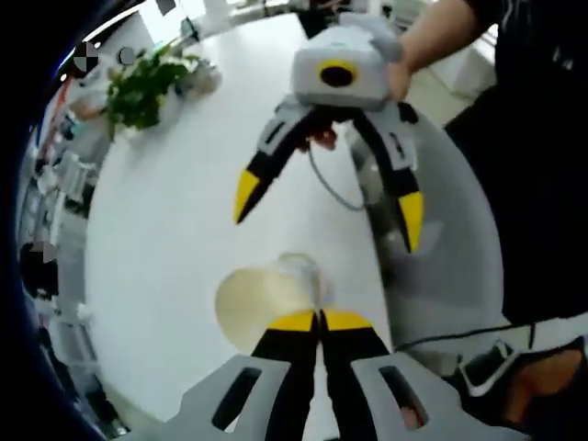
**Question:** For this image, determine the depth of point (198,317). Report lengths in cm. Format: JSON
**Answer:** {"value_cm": 32.1}

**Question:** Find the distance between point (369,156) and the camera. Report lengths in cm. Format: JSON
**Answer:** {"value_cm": 37.8}

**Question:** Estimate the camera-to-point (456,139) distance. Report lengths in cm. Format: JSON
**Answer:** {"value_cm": 24.0}

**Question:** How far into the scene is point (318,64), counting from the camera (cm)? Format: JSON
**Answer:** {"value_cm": 10.0}

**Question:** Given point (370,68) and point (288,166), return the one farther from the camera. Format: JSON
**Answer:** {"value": "point (288,166)"}

